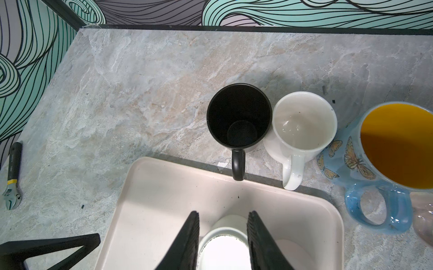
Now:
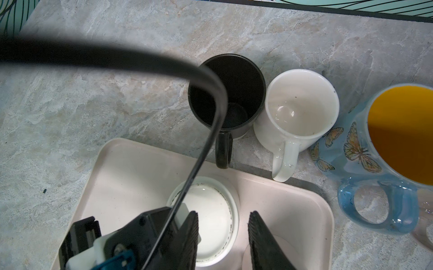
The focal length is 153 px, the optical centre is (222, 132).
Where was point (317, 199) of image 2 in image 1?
[326, 205]
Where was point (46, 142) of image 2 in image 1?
[82, 163]
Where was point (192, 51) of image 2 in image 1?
[204, 76]
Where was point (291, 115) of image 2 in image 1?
[297, 129]
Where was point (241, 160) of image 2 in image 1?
[254, 171]
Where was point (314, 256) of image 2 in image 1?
[328, 259]
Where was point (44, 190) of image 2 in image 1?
[82, 206]
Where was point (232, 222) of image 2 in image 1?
hidden
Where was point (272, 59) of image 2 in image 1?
[275, 78]
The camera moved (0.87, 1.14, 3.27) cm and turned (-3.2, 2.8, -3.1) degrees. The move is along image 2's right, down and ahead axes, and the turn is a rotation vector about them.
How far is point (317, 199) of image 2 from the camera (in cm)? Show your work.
Same point in image 1: (326, 205)
Lens distortion: small, but non-square pixels can throw off triangulation
Depth ≈ 21.7 cm
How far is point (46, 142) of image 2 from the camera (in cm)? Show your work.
Same point in image 1: (82, 163)
Lens distortion: small
Corrected for the turn = (82, 163) rotated by (3.2, -2.8, 3.1) degrees = (68, 147)
Shift in x = 68 − 46 = 22 px
Pixels from centre = 68 − 222 = -154 px
Depth = (focal length × move right − pixels from centre × move ahead) / shift = (153 × 0.87 − (-154) × 3.27) / 22 = (133.11 − (-503.58)) / 22 = 636.69 / 22 = 28.9 cm
